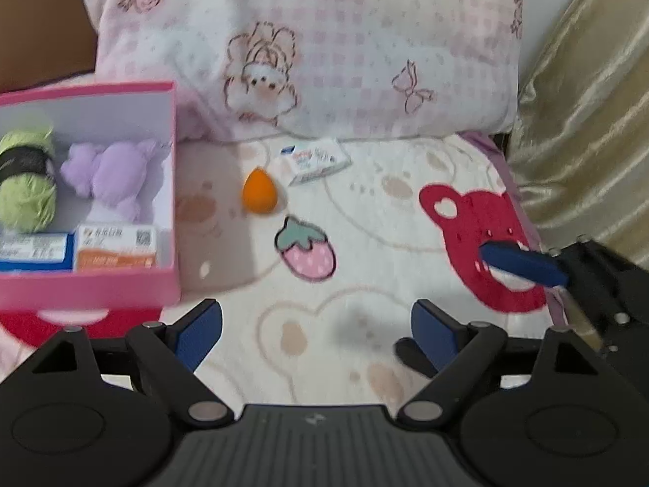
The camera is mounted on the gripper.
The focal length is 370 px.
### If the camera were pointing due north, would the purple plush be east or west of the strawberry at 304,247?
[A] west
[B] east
A

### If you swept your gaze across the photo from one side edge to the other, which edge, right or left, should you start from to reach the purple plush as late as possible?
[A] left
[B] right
B

